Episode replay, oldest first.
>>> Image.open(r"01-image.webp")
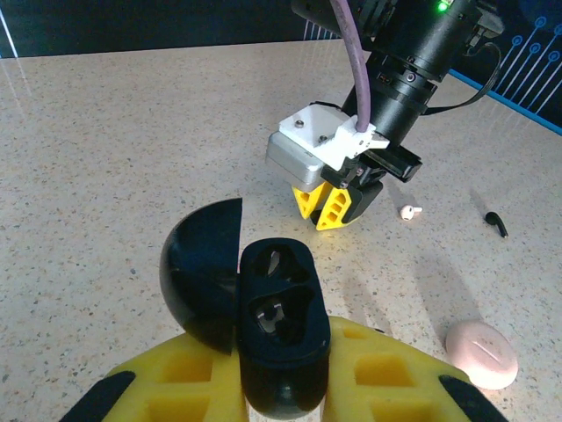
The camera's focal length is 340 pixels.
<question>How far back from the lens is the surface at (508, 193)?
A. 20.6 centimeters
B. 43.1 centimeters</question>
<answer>B. 43.1 centimeters</answer>
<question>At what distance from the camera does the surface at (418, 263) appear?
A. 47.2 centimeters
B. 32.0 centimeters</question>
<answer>B. 32.0 centimeters</answer>
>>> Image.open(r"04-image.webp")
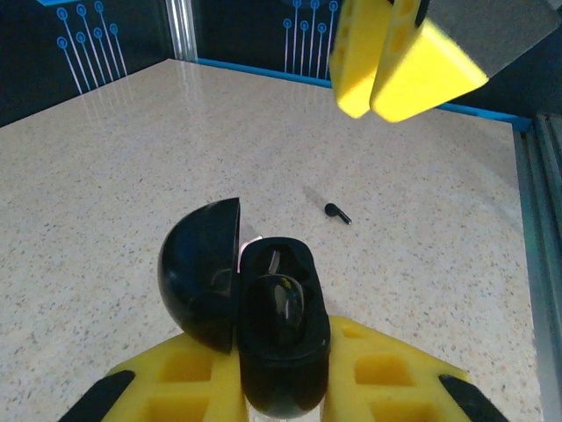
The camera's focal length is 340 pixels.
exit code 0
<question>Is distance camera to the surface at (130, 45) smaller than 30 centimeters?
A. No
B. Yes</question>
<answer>A. No</answer>
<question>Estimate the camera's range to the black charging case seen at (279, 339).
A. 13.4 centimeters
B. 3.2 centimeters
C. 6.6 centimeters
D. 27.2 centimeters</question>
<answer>C. 6.6 centimeters</answer>
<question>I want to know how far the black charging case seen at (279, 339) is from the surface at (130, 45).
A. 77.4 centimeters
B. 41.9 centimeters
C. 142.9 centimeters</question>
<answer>A. 77.4 centimeters</answer>
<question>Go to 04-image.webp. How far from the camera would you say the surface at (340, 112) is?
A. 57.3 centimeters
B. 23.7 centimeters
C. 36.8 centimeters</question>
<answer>A. 57.3 centimeters</answer>
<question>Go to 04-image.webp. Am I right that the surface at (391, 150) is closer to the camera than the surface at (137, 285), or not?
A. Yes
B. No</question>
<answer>B. No</answer>
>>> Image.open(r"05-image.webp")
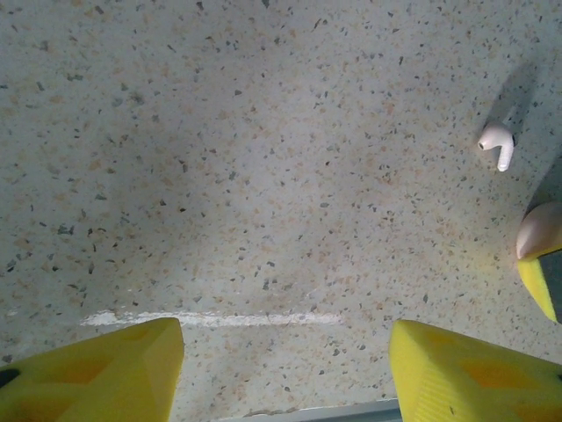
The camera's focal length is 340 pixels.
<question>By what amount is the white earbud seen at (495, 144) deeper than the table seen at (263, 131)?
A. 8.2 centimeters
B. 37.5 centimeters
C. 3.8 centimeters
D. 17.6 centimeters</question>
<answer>C. 3.8 centimeters</answer>
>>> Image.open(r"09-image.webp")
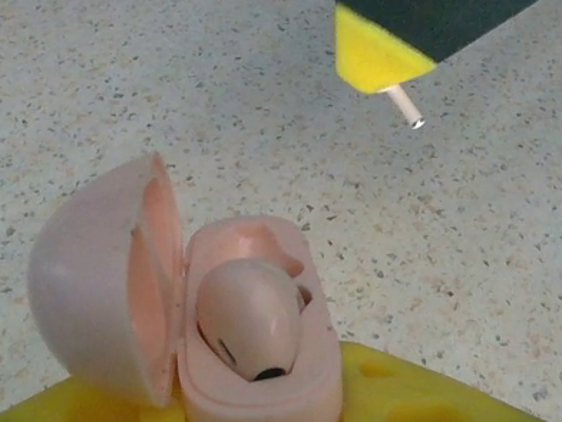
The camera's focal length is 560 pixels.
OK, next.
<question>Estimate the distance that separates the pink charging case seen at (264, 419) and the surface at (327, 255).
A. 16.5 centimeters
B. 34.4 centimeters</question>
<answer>A. 16.5 centimeters</answer>
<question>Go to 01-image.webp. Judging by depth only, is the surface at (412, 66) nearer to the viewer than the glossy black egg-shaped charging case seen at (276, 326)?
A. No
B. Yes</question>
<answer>A. No</answer>
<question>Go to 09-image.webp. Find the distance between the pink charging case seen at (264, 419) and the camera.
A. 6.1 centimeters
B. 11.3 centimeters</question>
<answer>A. 6.1 centimeters</answer>
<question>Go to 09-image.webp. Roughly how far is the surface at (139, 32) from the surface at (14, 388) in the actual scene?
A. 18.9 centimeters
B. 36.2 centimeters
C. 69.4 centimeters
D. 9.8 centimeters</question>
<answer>A. 18.9 centimeters</answer>
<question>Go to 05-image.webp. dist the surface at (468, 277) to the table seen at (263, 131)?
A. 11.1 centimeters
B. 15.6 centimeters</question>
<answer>B. 15.6 centimeters</answer>
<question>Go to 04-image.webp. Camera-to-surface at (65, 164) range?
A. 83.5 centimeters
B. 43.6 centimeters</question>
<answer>B. 43.6 centimeters</answer>
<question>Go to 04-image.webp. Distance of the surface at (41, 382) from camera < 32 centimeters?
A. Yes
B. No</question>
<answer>A. Yes</answer>
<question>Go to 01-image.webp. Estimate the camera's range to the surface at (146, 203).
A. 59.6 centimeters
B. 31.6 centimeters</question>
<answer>B. 31.6 centimeters</answer>
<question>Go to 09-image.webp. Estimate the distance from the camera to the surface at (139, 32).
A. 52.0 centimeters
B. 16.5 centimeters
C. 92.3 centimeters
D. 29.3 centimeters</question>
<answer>D. 29.3 centimeters</answer>
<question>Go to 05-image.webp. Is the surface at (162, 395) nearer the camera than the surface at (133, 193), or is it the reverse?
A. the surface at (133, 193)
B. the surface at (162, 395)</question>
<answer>B. the surface at (162, 395)</answer>
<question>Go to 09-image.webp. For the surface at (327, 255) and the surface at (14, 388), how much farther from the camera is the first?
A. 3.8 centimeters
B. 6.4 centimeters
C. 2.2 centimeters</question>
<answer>A. 3.8 centimeters</answer>
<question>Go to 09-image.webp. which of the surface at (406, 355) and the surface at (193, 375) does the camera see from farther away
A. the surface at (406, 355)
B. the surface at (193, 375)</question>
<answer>A. the surface at (406, 355)</answer>
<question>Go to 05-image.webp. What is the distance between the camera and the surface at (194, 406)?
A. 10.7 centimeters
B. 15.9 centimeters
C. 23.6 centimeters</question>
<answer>B. 15.9 centimeters</answer>
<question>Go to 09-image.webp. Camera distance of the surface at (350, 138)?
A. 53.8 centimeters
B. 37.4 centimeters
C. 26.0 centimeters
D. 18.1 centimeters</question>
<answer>C. 26.0 centimeters</answer>
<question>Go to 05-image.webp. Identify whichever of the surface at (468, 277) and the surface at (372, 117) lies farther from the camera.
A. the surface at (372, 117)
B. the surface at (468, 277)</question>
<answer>B. the surface at (468, 277)</answer>
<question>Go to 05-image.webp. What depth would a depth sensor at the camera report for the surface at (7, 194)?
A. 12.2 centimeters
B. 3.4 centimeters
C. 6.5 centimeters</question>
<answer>A. 12.2 centimeters</answer>
